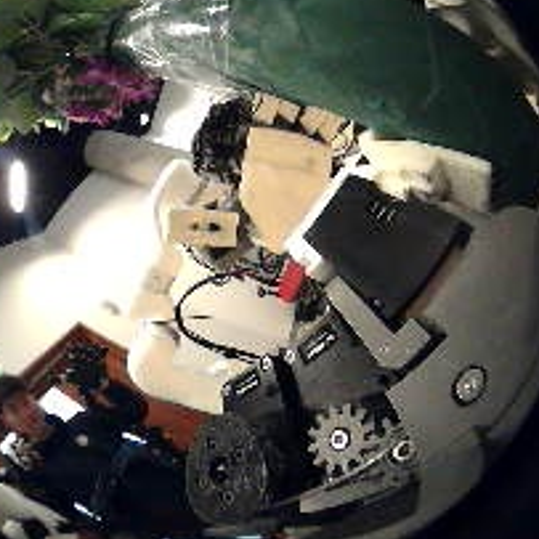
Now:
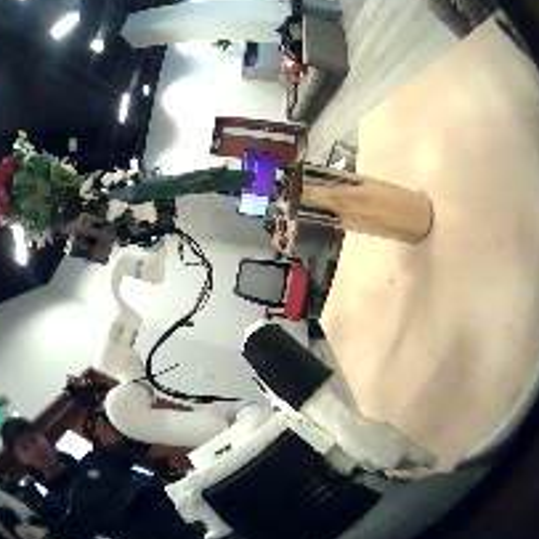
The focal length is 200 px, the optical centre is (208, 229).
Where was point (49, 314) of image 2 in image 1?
[38, 266]
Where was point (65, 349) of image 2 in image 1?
[52, 304]
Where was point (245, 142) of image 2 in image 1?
hidden
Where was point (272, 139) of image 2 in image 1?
hidden
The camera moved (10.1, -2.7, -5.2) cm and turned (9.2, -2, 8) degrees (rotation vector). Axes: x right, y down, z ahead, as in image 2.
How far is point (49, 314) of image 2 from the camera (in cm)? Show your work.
Same point in image 1: (38, 266)
Lens distortion: too large to triangulate
Depth by eye: about 196.2 cm
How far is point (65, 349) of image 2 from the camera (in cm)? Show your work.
Same point in image 1: (52, 304)
Lens distortion: too large to triangulate
Depth by eye: about 154.5 cm
